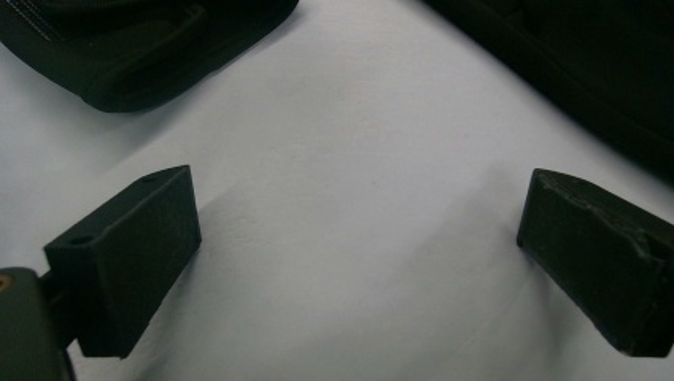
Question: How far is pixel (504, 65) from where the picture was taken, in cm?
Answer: Around 12.9cm

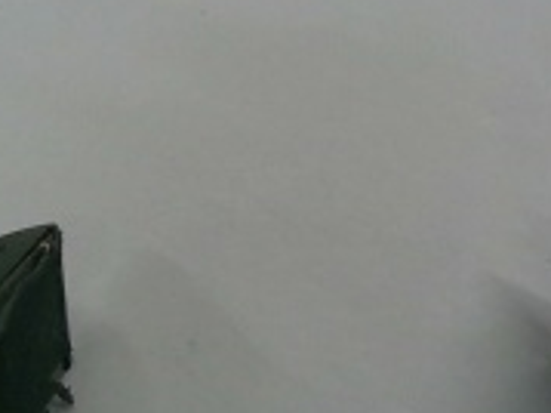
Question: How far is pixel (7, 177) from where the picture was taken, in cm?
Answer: Around 11.9cm

